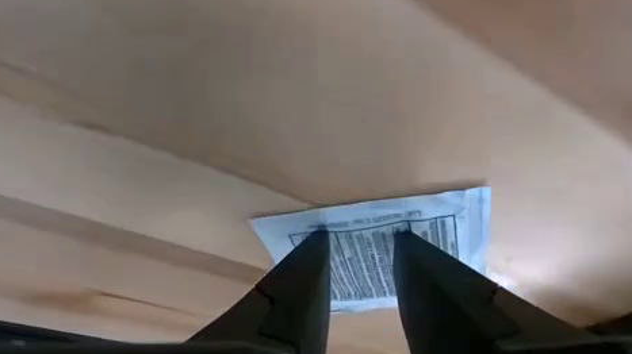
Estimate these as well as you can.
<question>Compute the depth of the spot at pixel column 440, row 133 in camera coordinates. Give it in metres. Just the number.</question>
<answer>0.081</answer>
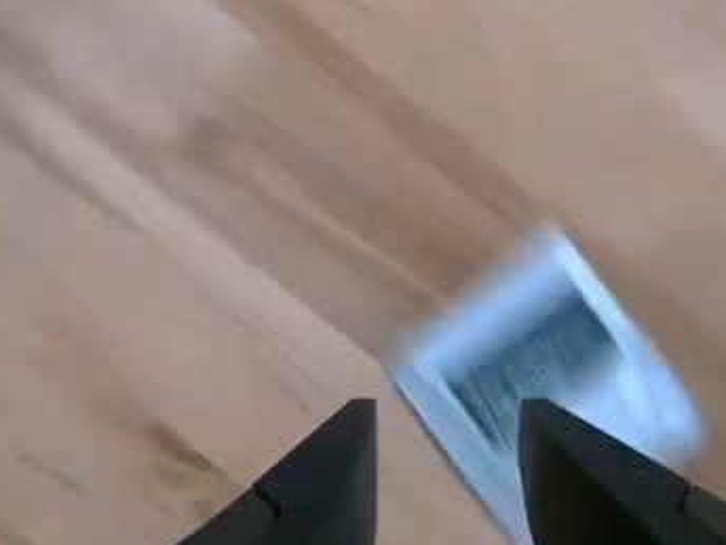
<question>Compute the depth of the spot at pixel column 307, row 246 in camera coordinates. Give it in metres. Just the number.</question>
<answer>0.164</answer>
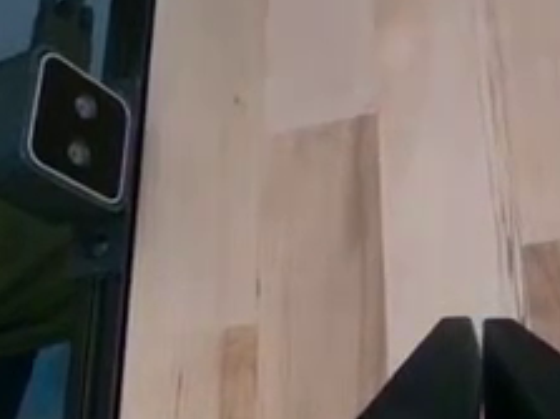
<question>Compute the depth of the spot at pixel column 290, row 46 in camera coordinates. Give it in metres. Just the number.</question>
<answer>0.305</answer>
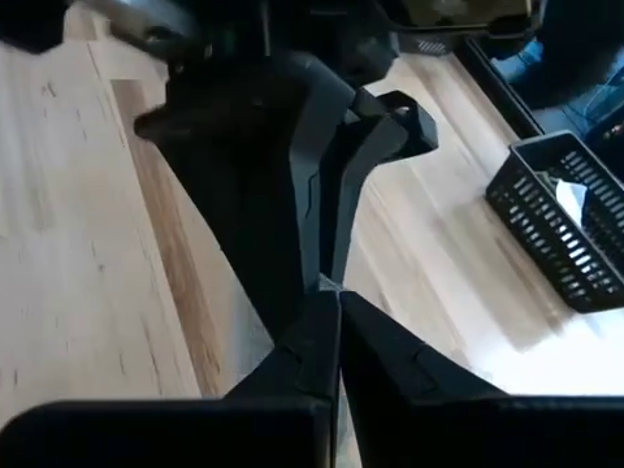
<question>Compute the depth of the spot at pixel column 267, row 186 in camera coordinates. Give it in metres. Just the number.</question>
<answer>0.115</answer>
